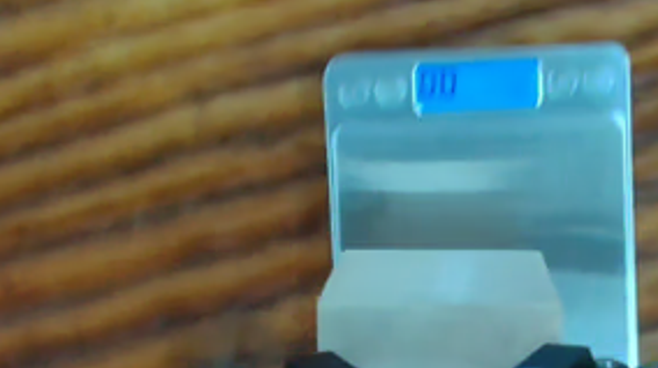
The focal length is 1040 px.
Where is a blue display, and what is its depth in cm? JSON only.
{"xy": [480, 84], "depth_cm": 36.0}
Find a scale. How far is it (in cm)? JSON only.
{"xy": [476, 133], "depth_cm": 36.1}
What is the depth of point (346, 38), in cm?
36.9
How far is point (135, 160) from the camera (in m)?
0.371
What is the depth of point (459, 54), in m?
0.360
